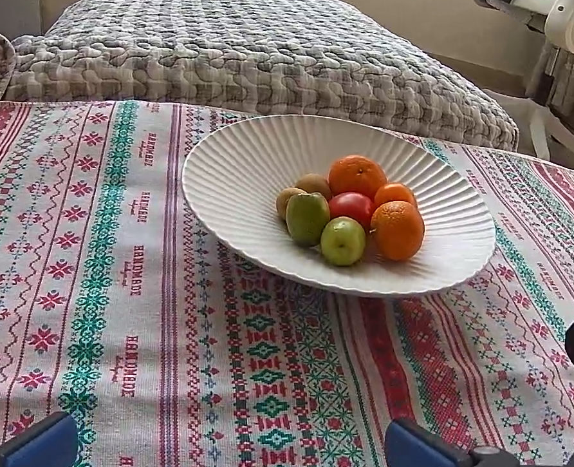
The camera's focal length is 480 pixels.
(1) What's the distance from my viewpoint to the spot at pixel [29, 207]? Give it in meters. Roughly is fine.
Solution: The depth is 0.30 meters.
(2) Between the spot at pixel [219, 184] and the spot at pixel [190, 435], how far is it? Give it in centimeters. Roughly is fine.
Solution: Close to 17 centimeters.
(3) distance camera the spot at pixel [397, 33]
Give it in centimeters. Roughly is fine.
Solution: 196 centimeters from the camera.
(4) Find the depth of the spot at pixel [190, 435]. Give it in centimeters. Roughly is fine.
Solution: Estimated at 20 centimeters.
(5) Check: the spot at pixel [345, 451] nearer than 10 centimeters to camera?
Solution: No
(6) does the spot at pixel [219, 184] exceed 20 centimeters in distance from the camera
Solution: Yes
